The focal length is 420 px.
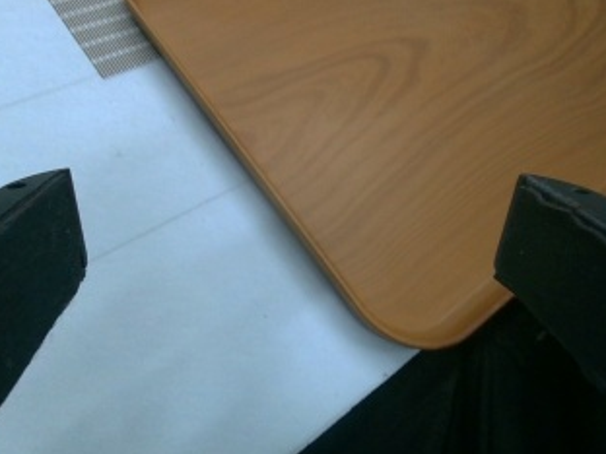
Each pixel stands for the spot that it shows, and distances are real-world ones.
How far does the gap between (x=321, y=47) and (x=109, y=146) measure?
0.134 m

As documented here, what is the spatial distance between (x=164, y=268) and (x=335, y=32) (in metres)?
0.176

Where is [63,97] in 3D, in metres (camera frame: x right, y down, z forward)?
(-0.118, -0.064, 0.196)

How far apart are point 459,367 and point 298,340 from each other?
0.225ft

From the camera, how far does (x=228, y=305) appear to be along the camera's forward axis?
17.2 centimetres

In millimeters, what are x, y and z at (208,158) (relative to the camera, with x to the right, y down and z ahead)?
(-46, -34, 202)

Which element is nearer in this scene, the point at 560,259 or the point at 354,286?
the point at 560,259

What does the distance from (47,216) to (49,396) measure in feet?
0.339

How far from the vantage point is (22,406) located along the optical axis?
0.452 ft

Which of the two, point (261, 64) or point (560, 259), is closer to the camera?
point (560, 259)

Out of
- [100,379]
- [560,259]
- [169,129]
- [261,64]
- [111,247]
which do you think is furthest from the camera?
[261,64]

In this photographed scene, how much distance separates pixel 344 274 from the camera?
0.188m

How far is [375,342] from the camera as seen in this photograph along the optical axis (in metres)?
0.182

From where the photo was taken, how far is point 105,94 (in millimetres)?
204

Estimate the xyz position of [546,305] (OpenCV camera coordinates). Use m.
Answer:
(0.044, 0.014, 0.080)

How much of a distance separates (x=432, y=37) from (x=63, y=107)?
221mm

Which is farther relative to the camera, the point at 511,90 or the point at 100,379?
the point at 511,90

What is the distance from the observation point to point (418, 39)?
270 millimetres

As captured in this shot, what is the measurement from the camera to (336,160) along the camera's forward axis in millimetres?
215

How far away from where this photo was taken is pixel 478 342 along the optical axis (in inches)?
7.39

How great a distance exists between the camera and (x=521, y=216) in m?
0.084

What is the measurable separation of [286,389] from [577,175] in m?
0.204

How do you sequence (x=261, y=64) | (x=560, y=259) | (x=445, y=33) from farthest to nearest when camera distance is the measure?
(x=445, y=33)
(x=261, y=64)
(x=560, y=259)
